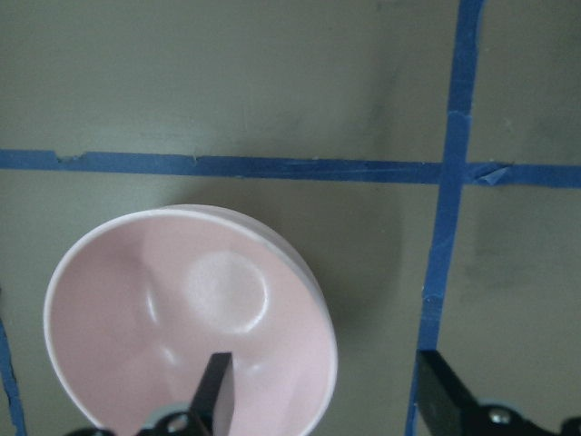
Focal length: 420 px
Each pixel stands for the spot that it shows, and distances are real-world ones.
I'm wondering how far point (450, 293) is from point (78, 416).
231 millimetres

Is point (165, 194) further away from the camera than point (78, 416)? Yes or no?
no

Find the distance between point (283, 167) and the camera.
195 millimetres

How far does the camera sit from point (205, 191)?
203 millimetres

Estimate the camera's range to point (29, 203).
216 millimetres

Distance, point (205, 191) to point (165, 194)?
21 millimetres

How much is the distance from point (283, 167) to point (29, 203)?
134 millimetres

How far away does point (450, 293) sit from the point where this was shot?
204 millimetres

